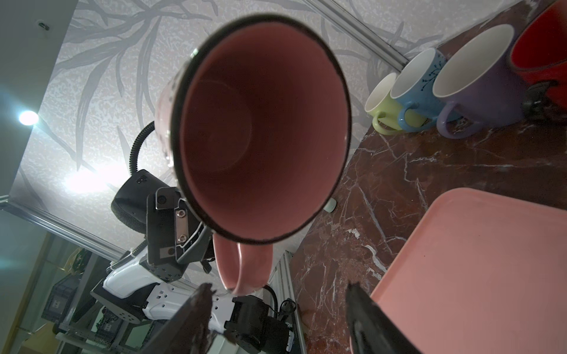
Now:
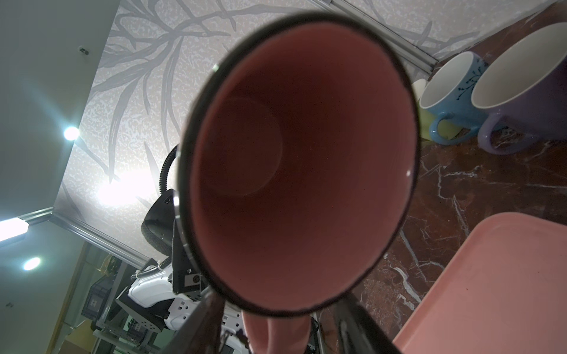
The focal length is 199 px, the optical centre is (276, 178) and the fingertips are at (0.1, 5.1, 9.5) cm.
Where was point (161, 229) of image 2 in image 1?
[132, 208]
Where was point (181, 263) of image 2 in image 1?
[156, 236]
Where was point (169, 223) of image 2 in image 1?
[141, 202]
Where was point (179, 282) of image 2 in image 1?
[155, 255]
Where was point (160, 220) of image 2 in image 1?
[132, 199]
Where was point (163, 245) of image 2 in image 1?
[136, 222]
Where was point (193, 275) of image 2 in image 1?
[168, 248]
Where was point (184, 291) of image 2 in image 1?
[160, 263]
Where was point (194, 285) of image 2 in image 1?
[169, 257]
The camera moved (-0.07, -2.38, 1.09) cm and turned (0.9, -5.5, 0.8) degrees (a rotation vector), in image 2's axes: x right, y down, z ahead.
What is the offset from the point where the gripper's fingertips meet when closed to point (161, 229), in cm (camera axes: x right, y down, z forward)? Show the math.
Same point in image 1: (132, 208)
Lens distortion: small, but non-square pixels can throw off triangulation
Depth ≈ 23.5 cm
Right of the camera ≈ -13.6 cm
Down from the camera ≈ 5.6 cm
From the fingertips = (right, down, depth) − fingertips = (-13.6, 5.6, 23.5) − (0.1, 5.1, 9.5) = (-13.7, 0.5, 14.0) cm
Between the fingers? no
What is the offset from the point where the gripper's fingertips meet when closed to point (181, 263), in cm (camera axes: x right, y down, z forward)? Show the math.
Same point in image 1: (156, 236)
Lens distortion: small, but non-square pixels can throw off triangulation
Depth ≈ 17.7 cm
Right of the camera ≈ -8.4 cm
Down from the camera ≈ 7.1 cm
From the fingertips = (right, down, depth) − fingertips = (-8.4, 7.1, 17.7) − (0.1, 5.1, 9.5) = (-8.5, 2.0, 8.2) cm
Between the fingers? no
